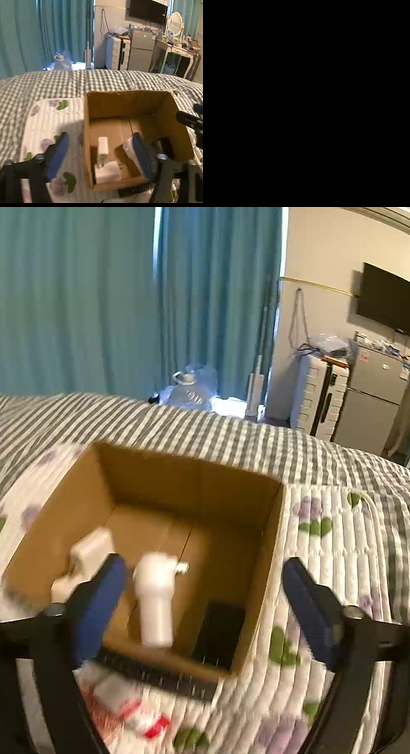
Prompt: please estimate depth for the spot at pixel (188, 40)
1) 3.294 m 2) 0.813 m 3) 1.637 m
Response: 3)

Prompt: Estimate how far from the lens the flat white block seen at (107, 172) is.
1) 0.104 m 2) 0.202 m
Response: 2)

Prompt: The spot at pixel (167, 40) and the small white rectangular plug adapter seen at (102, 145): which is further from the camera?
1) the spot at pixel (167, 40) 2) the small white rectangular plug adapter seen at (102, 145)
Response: 1)

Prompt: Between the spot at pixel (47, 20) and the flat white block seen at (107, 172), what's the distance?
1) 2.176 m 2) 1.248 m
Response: 1)

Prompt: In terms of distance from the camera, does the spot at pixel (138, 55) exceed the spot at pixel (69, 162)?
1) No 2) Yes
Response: 2)

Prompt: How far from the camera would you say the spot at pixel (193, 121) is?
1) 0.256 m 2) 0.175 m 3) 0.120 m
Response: 3)

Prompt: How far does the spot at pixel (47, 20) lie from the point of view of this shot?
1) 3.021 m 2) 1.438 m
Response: 2)

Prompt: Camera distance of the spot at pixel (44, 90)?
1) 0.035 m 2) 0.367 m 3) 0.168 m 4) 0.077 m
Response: 2)

